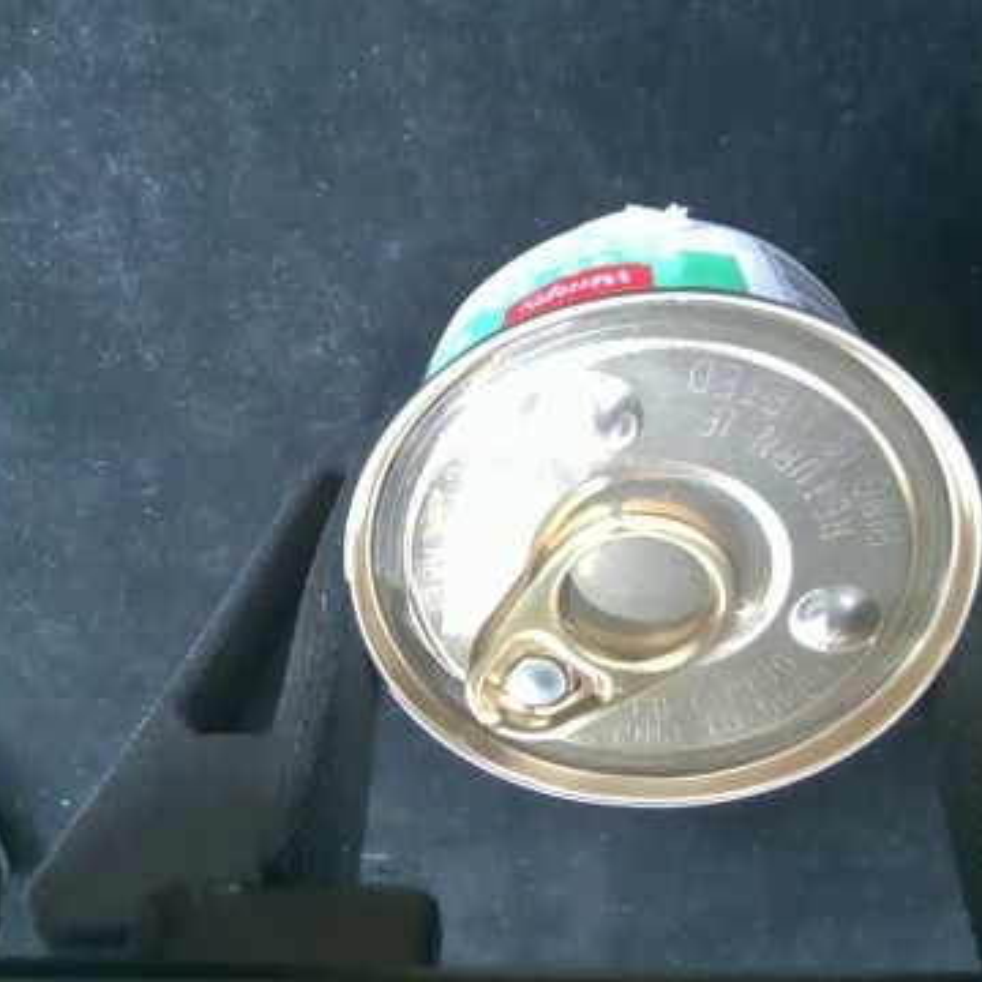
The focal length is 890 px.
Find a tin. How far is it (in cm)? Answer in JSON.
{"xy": [666, 519], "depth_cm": 9.3}
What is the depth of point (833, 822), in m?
0.158
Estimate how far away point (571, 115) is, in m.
0.094
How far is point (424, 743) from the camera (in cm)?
14.9
